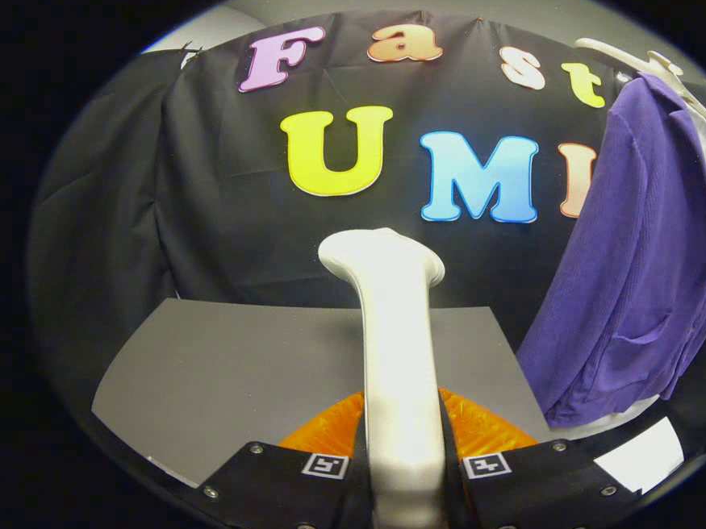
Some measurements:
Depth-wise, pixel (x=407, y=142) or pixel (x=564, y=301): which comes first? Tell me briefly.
Going with pixel (x=564, y=301).
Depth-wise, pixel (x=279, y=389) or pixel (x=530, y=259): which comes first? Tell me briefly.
Going with pixel (x=279, y=389).
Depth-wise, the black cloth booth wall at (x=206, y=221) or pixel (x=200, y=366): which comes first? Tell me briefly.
Going with pixel (x=200, y=366).
